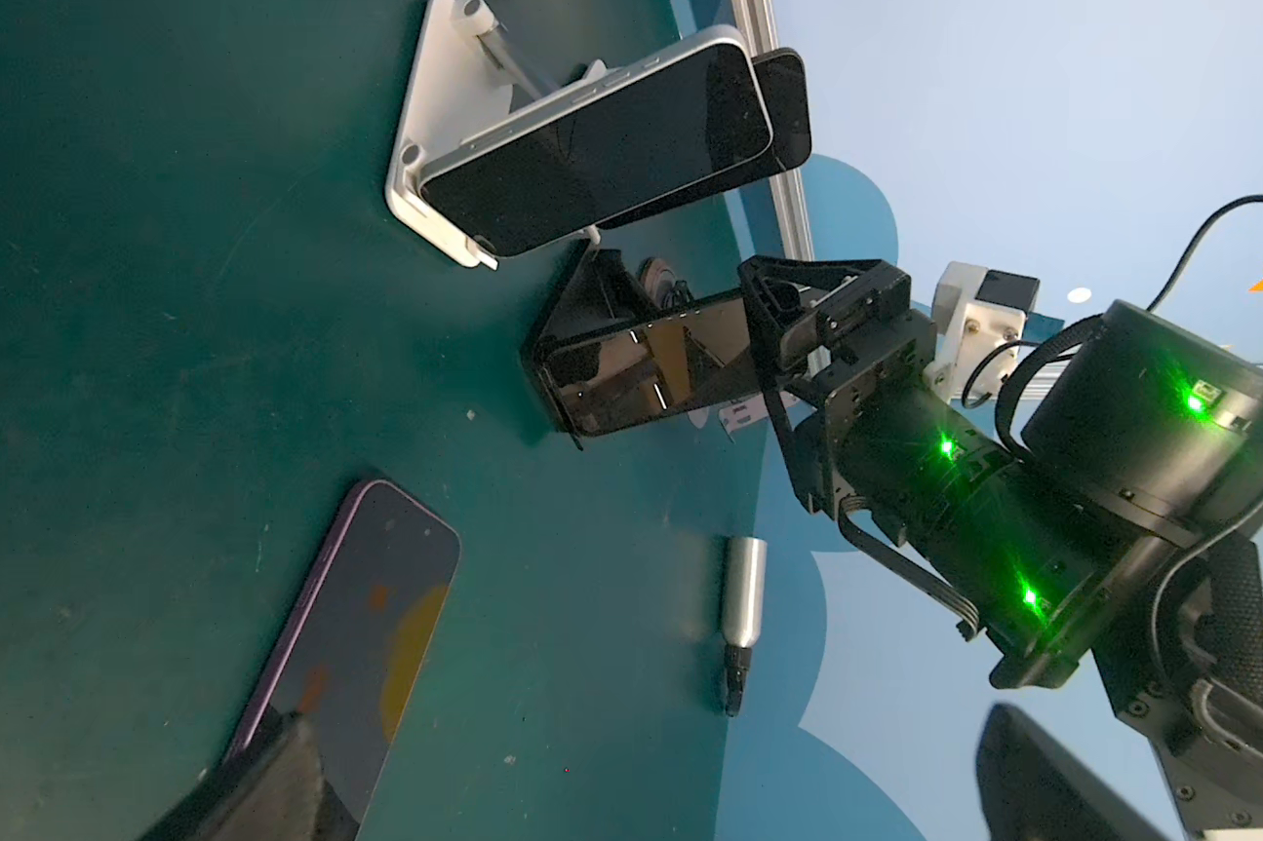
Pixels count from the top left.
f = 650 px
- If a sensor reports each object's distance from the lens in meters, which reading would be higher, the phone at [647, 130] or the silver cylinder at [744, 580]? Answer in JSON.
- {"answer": "the silver cylinder"}
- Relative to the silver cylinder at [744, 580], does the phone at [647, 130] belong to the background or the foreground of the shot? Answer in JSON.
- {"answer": "the foreground"}
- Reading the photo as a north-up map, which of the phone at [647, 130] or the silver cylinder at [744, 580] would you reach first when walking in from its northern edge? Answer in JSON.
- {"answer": "the phone"}
